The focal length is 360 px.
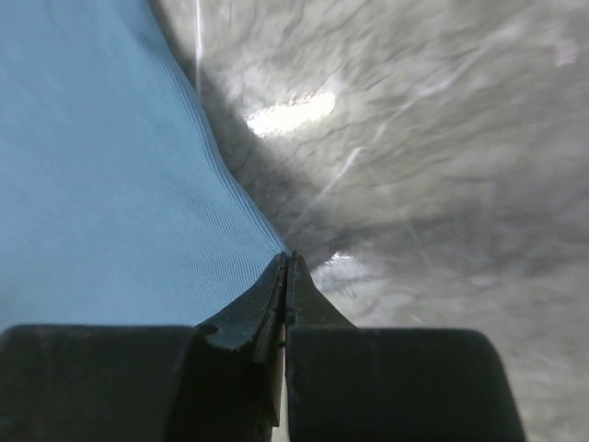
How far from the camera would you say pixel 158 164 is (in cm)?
19.7

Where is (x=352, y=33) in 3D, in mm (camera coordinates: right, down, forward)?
(22, -79, 152)

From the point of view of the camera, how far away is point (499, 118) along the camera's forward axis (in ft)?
0.47

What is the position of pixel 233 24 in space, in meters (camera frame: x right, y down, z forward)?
(-0.032, -0.091, 0.167)

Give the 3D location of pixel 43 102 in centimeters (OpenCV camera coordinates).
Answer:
(-15.4, -7.0, 21.4)

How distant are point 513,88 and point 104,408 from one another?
16.2 centimetres

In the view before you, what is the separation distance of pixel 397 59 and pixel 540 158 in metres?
0.07

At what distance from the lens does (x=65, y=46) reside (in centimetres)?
19.7

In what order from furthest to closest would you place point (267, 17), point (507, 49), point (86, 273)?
point (86, 273) → point (267, 17) → point (507, 49)

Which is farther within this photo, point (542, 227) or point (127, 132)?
point (127, 132)

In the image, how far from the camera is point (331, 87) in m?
0.16

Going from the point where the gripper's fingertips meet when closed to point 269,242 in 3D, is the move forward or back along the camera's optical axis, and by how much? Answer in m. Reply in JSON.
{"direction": "forward", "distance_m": 0.034}

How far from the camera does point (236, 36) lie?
0.17 metres

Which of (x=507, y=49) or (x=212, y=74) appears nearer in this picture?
(x=507, y=49)

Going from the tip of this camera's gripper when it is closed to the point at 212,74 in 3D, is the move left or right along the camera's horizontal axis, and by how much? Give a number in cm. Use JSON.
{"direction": "left", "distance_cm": 3.9}

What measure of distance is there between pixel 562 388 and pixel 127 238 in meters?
0.24

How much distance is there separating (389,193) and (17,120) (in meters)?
0.23

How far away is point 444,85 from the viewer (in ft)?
0.48

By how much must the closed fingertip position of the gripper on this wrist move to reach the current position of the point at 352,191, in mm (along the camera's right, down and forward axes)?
(29, -31, 21)

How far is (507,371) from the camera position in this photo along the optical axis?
17.0 centimetres

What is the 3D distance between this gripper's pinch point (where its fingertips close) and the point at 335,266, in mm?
41

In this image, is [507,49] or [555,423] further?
[555,423]

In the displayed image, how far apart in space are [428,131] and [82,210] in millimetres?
212

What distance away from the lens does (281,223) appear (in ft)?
0.61

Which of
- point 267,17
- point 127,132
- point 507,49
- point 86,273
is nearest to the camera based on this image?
point 507,49

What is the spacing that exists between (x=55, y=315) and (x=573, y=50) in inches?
13.72

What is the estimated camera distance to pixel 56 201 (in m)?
0.24
